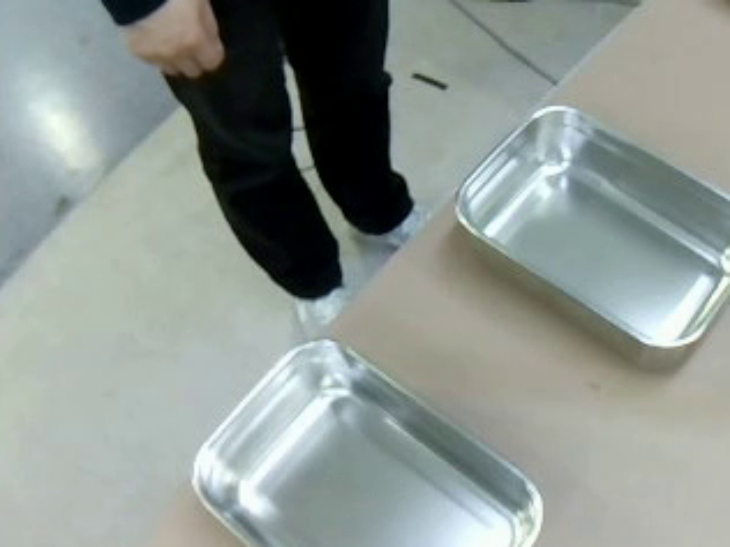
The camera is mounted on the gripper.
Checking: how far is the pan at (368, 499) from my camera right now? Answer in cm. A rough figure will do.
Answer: 51 cm.
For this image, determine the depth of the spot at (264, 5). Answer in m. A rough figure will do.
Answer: 0.95 m or so.
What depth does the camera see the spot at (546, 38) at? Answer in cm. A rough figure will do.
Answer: Its depth is about 191 cm.
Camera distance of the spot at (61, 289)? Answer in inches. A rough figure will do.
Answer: 70 in or so.
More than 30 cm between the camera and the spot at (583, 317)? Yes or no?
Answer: yes
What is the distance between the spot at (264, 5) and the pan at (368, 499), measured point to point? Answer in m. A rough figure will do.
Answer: Somewhere around 0.64 m.
